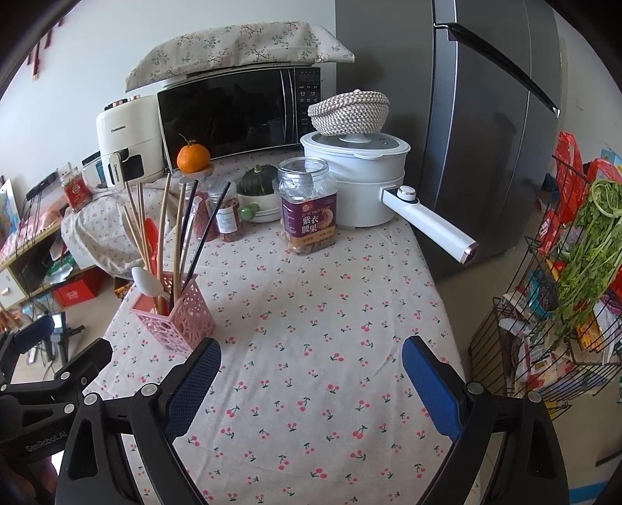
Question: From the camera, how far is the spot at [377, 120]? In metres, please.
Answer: 0.387 m

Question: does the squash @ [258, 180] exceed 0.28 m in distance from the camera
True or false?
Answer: True

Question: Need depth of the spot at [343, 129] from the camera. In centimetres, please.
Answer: 39.9 cm

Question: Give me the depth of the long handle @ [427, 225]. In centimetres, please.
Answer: 35.2 cm

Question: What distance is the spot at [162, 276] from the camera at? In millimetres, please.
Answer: 279 mm

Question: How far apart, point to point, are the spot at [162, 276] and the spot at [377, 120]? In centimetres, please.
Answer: 46.0 cm

